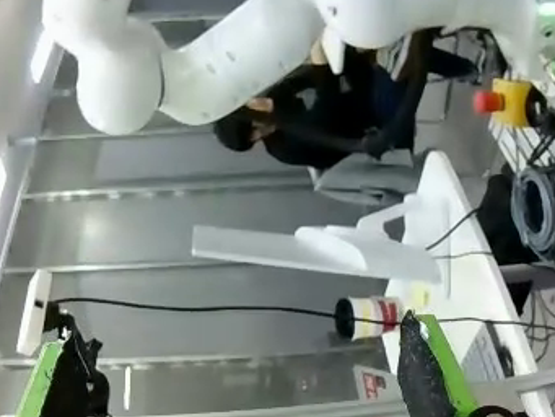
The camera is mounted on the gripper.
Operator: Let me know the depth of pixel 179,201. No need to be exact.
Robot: 3.3 m
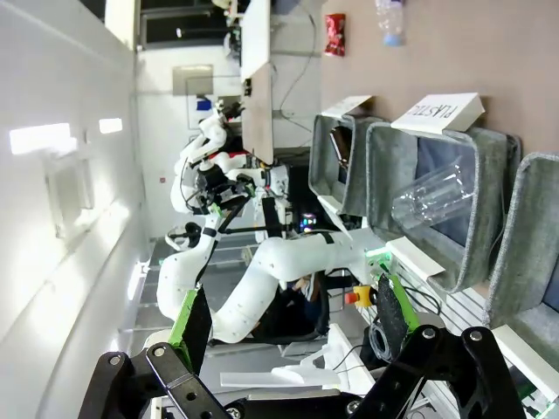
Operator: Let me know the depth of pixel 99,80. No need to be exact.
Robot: 3.0 m
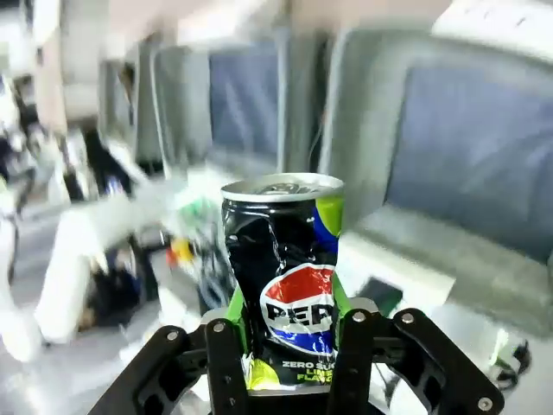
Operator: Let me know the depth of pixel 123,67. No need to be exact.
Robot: 0.6 m
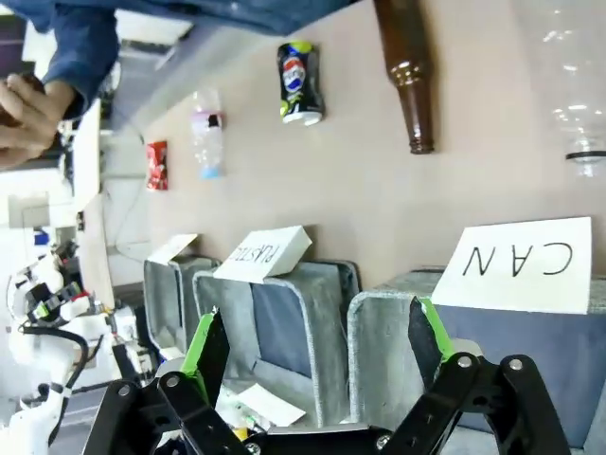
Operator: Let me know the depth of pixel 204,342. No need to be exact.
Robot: 0.1 m
